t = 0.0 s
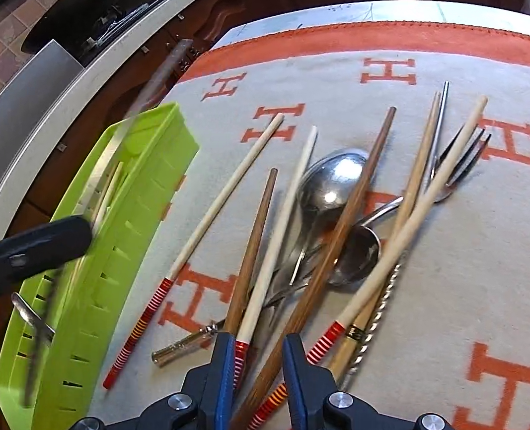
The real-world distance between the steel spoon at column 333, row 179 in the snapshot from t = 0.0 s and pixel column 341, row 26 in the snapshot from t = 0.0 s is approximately 0.25 metres.
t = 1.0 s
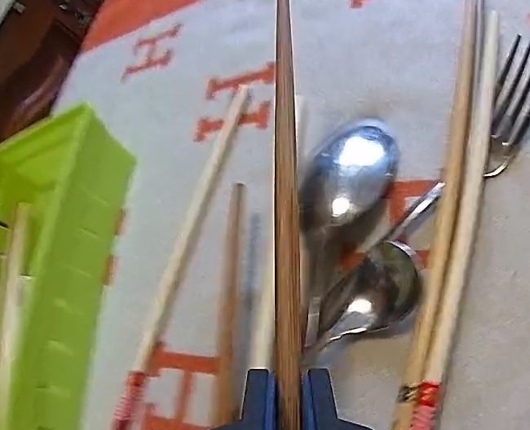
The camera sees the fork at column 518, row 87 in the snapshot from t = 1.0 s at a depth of 0.18 metres.
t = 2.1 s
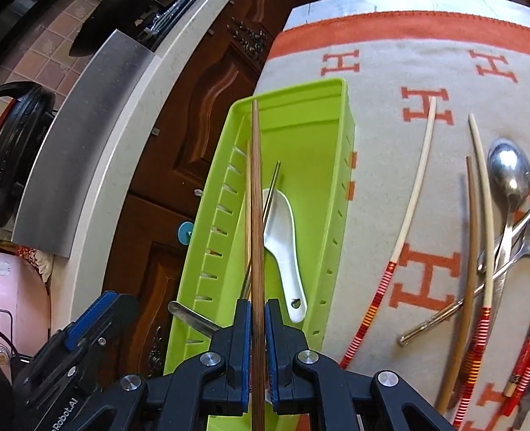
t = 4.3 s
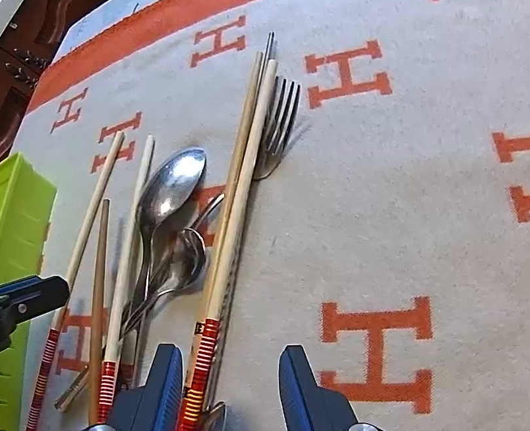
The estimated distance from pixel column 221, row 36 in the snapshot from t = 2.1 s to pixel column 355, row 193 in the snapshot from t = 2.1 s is 0.43 metres.
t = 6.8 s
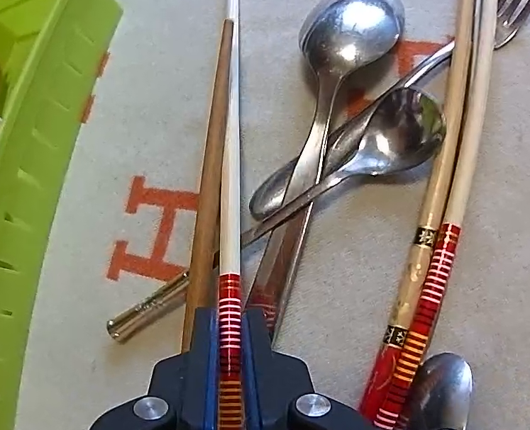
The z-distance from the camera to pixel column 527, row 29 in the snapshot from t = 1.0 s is 0.18 metres.
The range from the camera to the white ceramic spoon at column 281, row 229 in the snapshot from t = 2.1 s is 0.20 metres.
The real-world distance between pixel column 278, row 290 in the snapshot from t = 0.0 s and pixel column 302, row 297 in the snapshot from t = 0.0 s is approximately 0.02 metres.
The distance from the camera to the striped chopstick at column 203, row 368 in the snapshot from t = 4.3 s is 0.17 metres.
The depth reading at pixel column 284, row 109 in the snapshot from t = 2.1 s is 0.23 metres.
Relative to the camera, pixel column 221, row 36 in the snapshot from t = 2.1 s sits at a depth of 0.41 metres.
